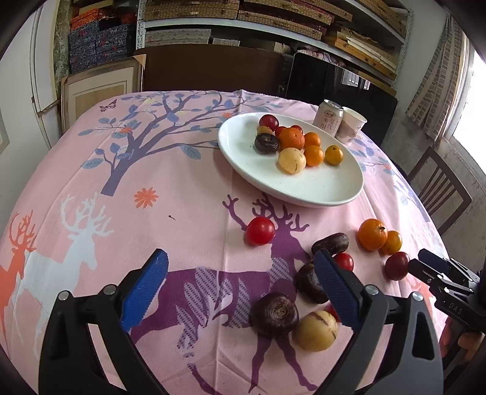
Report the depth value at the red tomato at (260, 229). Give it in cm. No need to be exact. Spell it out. nineteen centimetres
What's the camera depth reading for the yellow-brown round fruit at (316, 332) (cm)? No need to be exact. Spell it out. twelve centimetres
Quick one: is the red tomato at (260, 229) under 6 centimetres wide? yes
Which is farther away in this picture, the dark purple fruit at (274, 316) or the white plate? the white plate
